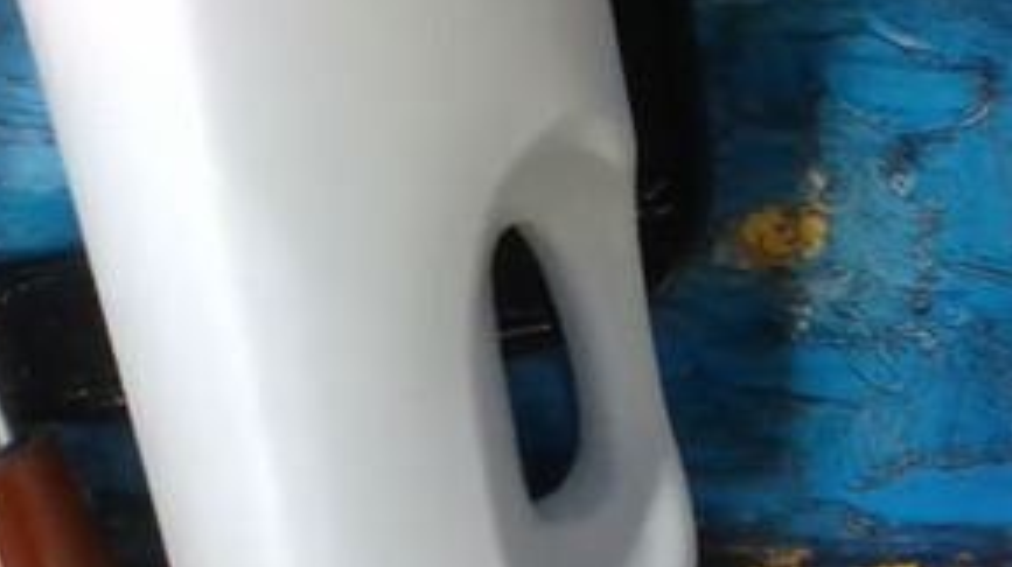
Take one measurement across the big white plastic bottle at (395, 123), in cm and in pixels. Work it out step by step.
Actual size ≈ 11.8 cm
Opposite edges: (73, 172), (620, 89)
Apparent size = sqrt((620 - 73)^2 + (172 - 89)^2) = 553 px
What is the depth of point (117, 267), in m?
0.340
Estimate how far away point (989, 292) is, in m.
0.422
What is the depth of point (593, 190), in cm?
35.3
